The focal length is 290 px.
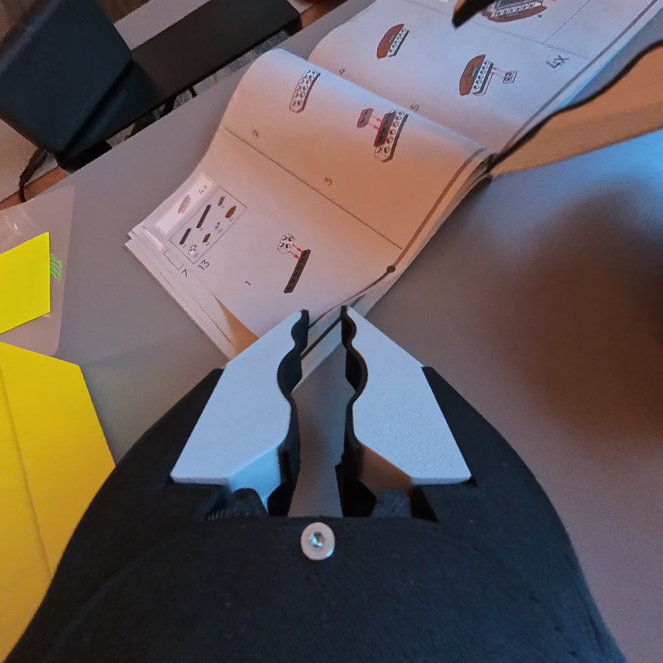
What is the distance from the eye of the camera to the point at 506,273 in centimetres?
16.2

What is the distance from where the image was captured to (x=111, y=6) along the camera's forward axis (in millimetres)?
1792

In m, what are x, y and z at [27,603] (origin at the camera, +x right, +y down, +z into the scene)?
(-0.104, 0.093, 0.096)

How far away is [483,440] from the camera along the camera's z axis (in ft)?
0.23

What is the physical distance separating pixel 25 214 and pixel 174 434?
0.32 metres

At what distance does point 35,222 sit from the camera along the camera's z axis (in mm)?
246

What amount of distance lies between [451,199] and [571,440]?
13.1 centimetres

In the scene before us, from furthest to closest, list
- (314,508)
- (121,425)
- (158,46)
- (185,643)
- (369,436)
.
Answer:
(158,46), (121,425), (314,508), (369,436), (185,643)

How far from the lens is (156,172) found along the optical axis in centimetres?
23.8

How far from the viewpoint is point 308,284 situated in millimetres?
182

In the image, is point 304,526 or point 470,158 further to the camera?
point 470,158

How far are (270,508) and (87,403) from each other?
13.2 cm

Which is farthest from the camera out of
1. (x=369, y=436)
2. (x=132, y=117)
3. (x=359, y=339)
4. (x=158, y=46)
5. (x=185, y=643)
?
(x=158, y=46)

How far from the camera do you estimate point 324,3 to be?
0.871 ft

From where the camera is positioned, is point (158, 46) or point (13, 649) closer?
point (13, 649)

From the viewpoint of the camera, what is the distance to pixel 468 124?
0.19 meters

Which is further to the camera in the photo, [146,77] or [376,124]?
[146,77]

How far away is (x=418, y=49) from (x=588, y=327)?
22.4 centimetres

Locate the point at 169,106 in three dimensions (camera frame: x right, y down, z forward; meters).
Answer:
(-0.147, -0.203, 0.269)

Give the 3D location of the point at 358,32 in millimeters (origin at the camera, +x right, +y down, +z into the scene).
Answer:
(21, -235, 237)

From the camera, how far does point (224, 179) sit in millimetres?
219

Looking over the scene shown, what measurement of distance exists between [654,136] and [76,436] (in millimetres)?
362

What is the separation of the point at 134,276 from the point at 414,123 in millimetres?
210
